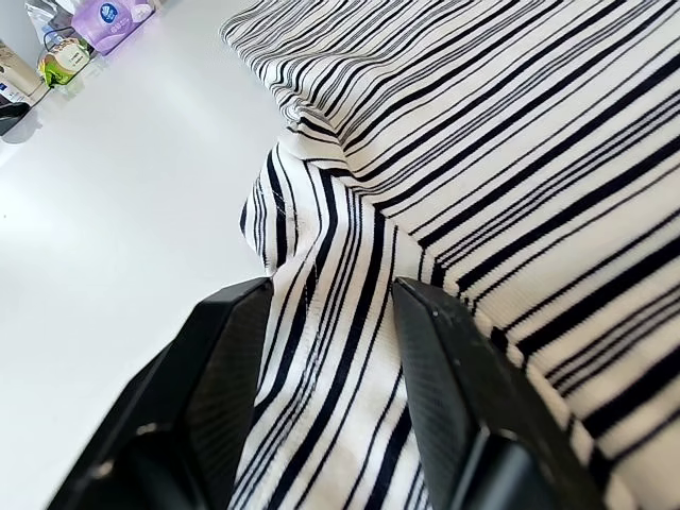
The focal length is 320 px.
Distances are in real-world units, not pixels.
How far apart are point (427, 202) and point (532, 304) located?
50mm

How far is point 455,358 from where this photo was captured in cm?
6.0

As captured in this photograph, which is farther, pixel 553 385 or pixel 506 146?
pixel 506 146

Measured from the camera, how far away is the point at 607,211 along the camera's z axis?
0.09 meters

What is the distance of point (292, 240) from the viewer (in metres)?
0.13

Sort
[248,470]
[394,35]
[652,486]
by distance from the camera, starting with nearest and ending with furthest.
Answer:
[652,486], [248,470], [394,35]

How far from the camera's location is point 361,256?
11.1 cm

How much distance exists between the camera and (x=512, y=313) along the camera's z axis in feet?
0.29

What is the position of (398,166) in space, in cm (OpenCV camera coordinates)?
(2.3, -4.2, 12.9)

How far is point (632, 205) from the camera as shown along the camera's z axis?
0.281 ft

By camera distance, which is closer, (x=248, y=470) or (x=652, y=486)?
(x=652, y=486)

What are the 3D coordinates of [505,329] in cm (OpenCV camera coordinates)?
(4.4, 1.6, 8.7)

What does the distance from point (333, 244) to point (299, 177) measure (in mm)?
39

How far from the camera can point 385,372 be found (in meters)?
0.09

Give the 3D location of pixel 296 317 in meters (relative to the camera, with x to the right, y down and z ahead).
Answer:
(-0.015, 0.015, 0.107)

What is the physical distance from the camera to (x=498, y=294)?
0.09 metres

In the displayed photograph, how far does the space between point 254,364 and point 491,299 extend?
69mm

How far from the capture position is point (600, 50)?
0.11 m

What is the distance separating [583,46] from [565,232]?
8.1 centimetres

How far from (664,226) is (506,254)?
0.04 meters

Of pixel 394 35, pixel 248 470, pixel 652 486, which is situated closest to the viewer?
pixel 652 486
